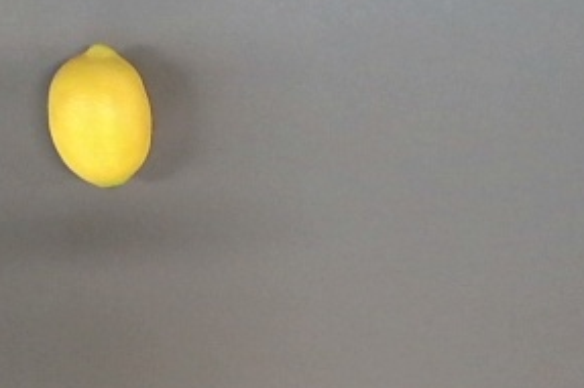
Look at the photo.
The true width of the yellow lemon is 6.4 centimeters.
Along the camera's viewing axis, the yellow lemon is 48.5 centimeters out.
